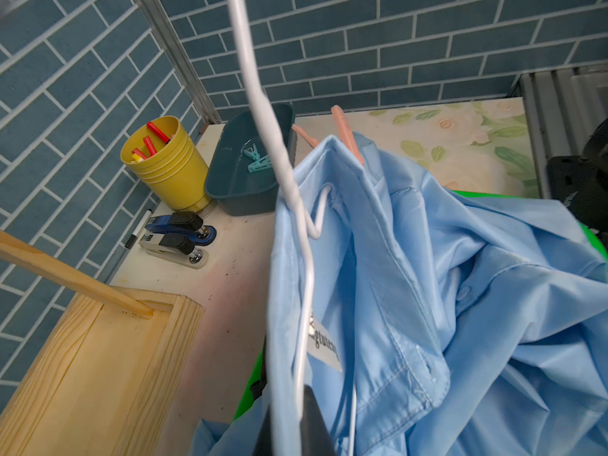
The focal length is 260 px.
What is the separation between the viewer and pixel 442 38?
0.506m

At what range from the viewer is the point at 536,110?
1.552ft

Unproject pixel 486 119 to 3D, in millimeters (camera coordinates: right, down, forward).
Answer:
(332, -182, 495)

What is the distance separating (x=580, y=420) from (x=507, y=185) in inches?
13.53

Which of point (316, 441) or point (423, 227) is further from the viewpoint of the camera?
point (423, 227)

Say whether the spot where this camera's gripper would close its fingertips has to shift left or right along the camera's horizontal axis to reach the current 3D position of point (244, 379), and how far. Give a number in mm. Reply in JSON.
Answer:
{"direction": "left", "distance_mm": 76}

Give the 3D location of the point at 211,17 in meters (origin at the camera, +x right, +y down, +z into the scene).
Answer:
(-0.205, -0.428, 0.578)

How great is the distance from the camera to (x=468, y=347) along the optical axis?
0.164m

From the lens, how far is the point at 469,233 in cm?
20.5

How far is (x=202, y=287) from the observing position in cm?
42.3

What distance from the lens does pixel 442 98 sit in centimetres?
58.0

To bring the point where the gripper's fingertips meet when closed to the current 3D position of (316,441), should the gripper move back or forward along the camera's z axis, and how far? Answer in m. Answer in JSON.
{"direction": "back", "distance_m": 0.030}

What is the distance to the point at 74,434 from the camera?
32.9 cm

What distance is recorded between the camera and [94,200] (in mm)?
498

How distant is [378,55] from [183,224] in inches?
19.58

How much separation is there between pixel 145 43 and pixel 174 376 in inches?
25.77

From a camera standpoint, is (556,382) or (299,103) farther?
(299,103)

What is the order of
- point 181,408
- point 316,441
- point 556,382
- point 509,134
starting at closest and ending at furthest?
point 316,441 < point 556,382 < point 181,408 < point 509,134

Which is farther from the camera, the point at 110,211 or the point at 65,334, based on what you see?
the point at 110,211

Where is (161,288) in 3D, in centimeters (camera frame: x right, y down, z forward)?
(-25.8, 10.3, 44.5)

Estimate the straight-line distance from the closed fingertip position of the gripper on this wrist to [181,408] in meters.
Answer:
0.329

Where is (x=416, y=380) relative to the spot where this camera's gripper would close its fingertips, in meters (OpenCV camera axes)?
(0.064, 0.020, 0.043)

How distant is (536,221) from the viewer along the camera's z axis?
20.2 cm

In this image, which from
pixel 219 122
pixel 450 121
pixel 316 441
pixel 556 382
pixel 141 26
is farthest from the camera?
pixel 219 122

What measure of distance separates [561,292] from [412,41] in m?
0.526

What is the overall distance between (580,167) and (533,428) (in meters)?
0.387

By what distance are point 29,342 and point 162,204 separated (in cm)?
32.5
